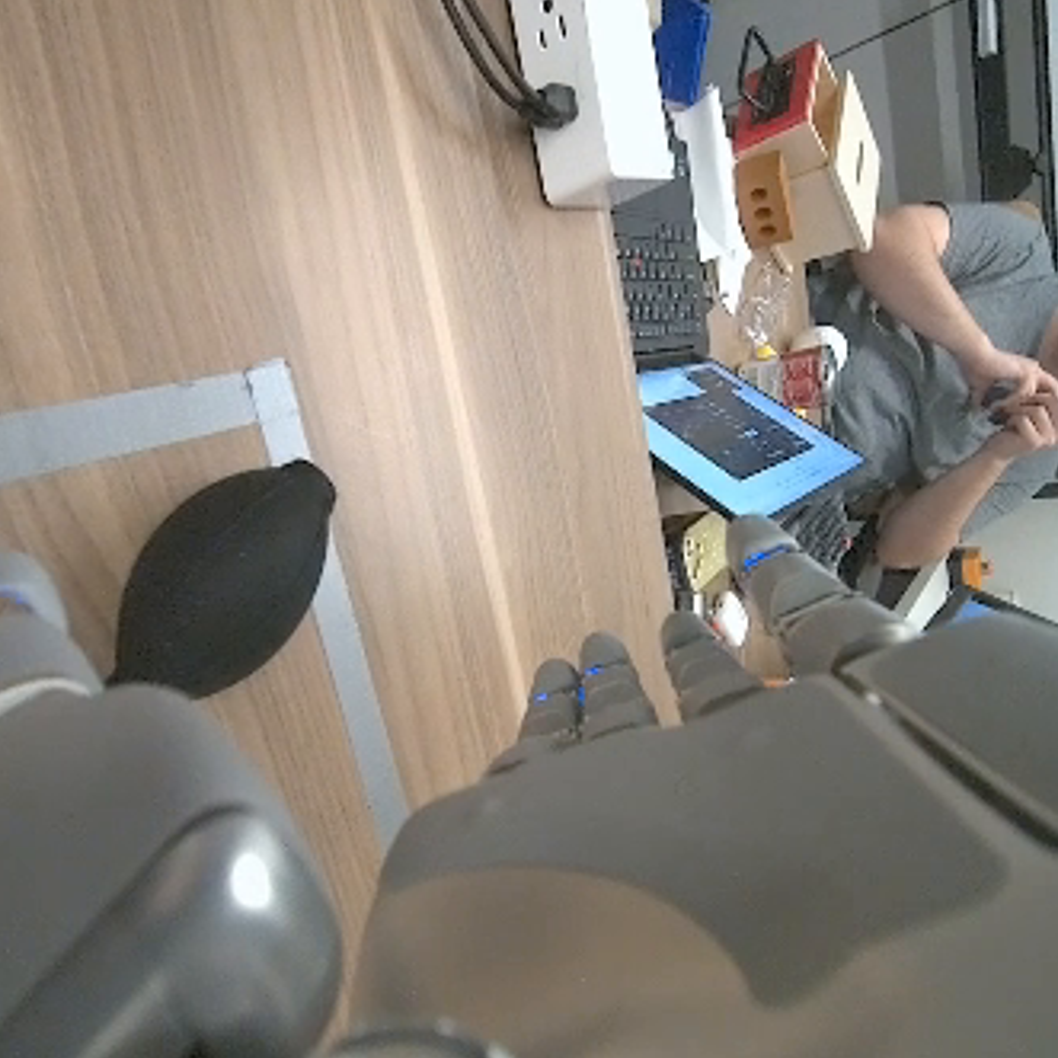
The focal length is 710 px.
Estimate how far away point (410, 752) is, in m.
0.324
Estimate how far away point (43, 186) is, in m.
0.222
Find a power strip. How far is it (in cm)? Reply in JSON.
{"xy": [589, 55], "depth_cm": 35.8}
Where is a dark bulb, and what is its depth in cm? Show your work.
Pixel: (222, 573)
Endpoints: (138, 559), (314, 590)
Size in pixels = √((314 − 138)² + (590 − 559)²) = 179 px
True size ≈ 5.4 cm
Depth = focal length × true size ÷ size in pixels = 710 × 5.4 ÷ 179 = 21.4 cm
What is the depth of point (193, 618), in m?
0.209
